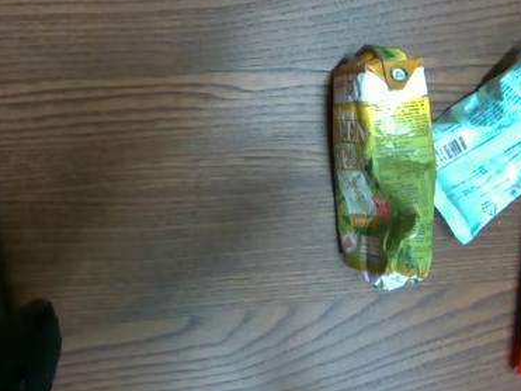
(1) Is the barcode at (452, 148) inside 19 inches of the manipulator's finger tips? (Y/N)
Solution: Y
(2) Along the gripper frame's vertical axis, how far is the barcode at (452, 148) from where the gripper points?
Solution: down 1.9 inches
